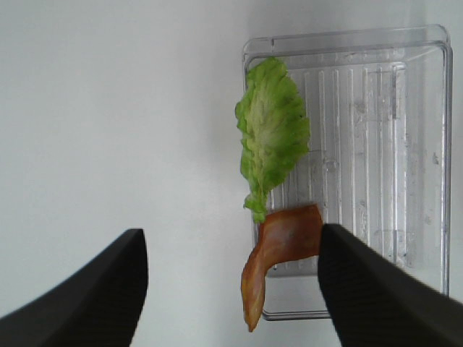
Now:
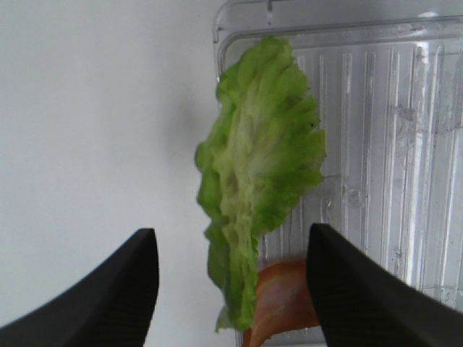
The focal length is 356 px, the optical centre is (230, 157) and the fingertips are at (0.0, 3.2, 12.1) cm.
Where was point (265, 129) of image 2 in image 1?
[271, 114]
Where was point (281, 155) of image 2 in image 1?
[281, 134]
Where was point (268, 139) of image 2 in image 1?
[272, 120]
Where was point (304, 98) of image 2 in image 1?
[295, 99]
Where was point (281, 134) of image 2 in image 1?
[281, 119]
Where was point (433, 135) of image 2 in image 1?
[379, 123]
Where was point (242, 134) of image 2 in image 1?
[257, 111]
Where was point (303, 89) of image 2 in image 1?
[294, 92]
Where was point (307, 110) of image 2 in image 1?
[297, 105]
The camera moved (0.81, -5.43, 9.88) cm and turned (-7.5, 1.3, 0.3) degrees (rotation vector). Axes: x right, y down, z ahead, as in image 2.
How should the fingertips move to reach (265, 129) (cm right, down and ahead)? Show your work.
In image 1: (271, 114)
Lens distortion: small
Without the rotation = (271, 114) rotated by (7.5, -1.3, -0.3) degrees = (263, 66)
Shift in y = 66 - 129 = -63 px
Pixels from centre = 66 - 157 = -91 px
Depth = (focal length * move down - pixels from centre * move ahead) / shift = (356 * (-5.43) - (-91) * 9.88) / (-63) = (-1933.08 - (-899.08)) / (-63) = -1034 / (-63) = 16.4 cm
Right of the camera = (x - centre x) * depth / focal length = (265 - 230) * 16.4 / 356 = 1.6 cm
Down from the camera = (y - centre y) * depth / focal length = (129 - 157) * 16.4 / 356 = -1.3 cm
From the fingertips = (right, down, depth) - fingertips = (1.6, -1.3, 16.4) - (0.0, 3.2, 12.1) = (1.6, -4.5, 4.3) cm
Is that point where the fingertips would close? no
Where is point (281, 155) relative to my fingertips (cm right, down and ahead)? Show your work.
In image 1: (281, 134)
Lens distortion: small
Without the rotation = (281, 134) rotated by (7.5, -1.3, -0.3) degrees = (273, 86)
Shift in y = 86 - 155 = -69 px
Pixels from centre = 86 - 157 = -71 px
Depth = (focal length * move down - pixels from centre * move ahead) / shift = (356 * (-5.43) - (-71) * 9.88) / (-69) = (-1933.08 - (-701.48)) / (-69) = -1231.6 / (-69) = 17.8 cm
Right of the camera = (x - centre x) * depth / focal length = (281 - 230) * 17.8 / 356 = 2.6 cm
Down from the camera = (y - centre y) * depth / focal length = (155 - 157) * 17.8 / 356 = -0.1 cm
From the fingertips = (right, down, depth) - fingertips = (2.6, -0.1, 17.8) - (0.0, 3.2, 12.1) = (2.6, -3.3, 5.7) cm
Is that point where the fingertips would close? no
